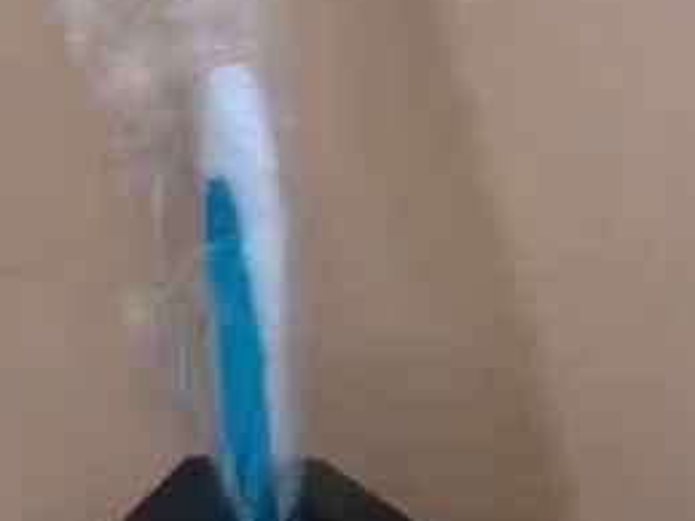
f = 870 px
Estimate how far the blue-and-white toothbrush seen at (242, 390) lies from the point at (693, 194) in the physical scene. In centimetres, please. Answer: About 6.4cm
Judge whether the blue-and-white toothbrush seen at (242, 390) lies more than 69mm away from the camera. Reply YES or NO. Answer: YES
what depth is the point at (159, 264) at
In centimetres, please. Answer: About 12.4cm
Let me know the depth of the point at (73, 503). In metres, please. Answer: About 0.118m
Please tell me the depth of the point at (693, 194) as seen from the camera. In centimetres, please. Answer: About 12.4cm
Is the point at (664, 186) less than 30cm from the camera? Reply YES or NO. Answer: YES
